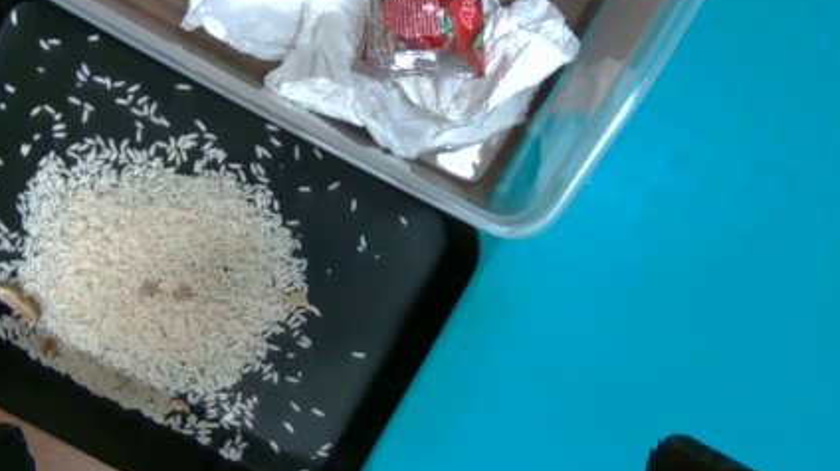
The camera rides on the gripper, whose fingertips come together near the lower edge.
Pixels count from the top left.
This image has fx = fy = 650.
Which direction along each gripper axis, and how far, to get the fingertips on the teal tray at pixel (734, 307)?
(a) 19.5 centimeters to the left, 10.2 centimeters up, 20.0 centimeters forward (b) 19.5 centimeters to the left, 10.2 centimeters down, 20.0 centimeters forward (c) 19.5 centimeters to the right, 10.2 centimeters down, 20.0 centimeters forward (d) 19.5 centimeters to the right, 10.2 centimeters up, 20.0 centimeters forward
(c)
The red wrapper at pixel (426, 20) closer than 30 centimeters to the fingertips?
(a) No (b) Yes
(b)
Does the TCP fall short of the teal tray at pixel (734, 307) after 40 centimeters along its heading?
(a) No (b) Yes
(a)
